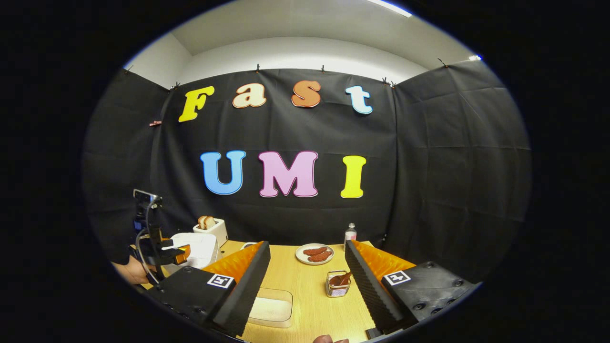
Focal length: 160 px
* **the chopstick holder @ [338, 285]–pixel [211, 156] distance:** 1029 mm
* **the chopstick holder @ [338, 285] z distance from camera:** 383 mm
* **viewer distance to pixel [337, 125]:** 937 mm
* **sensor-to-pixel [213, 191] distance:** 851 mm
